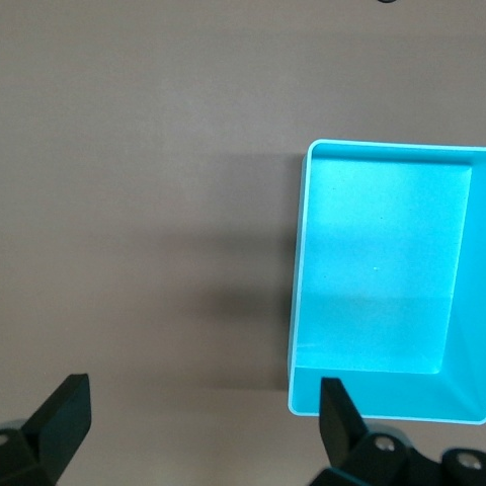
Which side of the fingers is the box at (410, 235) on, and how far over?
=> Right: 252 mm
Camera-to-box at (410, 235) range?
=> Roughly 526 mm
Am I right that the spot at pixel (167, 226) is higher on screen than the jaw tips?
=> Yes
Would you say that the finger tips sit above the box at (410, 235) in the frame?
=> No
